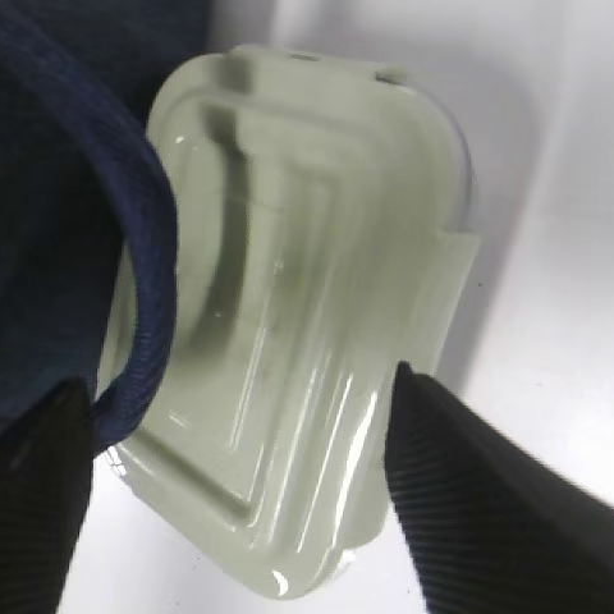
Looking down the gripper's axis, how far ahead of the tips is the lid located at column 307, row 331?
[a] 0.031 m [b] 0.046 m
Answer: [b] 0.046 m
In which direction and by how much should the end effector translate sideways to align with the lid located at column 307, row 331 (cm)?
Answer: right 1.9 cm
